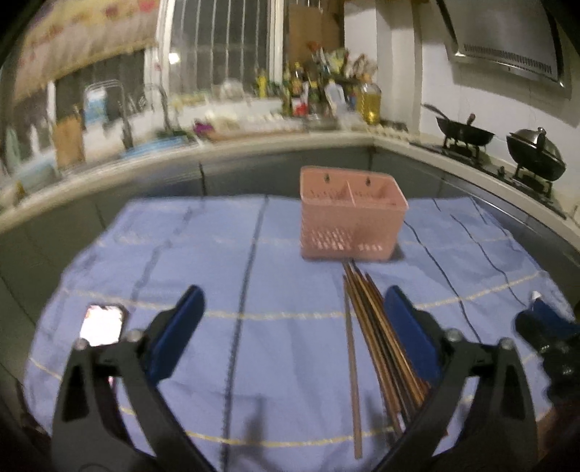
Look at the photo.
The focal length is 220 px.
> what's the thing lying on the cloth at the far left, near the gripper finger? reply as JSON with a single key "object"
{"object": "phone"}
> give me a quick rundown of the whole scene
A kitchen work surface is covered with a blue checked cloth, with a pink perforated basket, several long thin sticks and a phone on it. Dark gripper fingers show at the bottom and right edges. Behind it are counters with bottles and kitchen items, plus a stove with pans on the right.
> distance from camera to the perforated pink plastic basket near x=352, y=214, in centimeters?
31.2 cm.
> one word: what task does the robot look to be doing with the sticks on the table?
sorting
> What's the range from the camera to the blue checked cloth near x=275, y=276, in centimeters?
32.4 cm.
